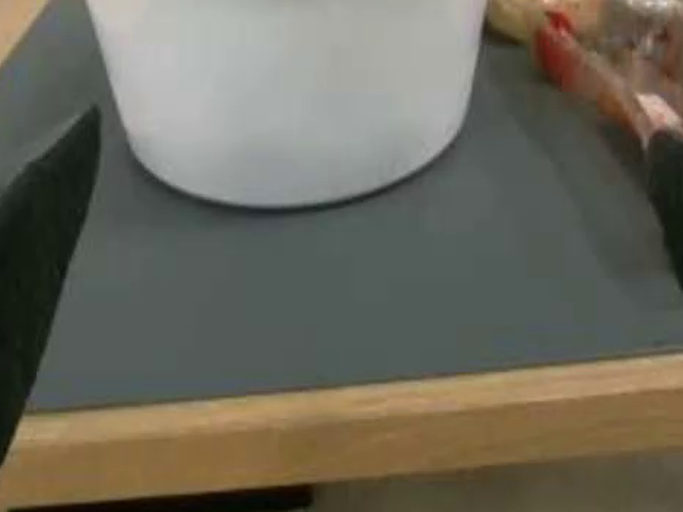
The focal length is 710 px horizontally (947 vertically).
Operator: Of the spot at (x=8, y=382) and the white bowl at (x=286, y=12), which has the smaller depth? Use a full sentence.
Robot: Of the two, the spot at (x=8, y=382) and the white bowl at (x=286, y=12), the one nearest the camera is the spot at (x=8, y=382).
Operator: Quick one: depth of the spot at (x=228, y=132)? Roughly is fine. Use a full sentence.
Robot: In this image, the depth of the spot at (x=228, y=132) is roughly 30 cm.
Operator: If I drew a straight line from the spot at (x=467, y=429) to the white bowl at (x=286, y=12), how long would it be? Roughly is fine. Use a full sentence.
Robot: The real-world distance between the spot at (x=467, y=429) and the white bowl at (x=286, y=12) is approximately 13 cm.
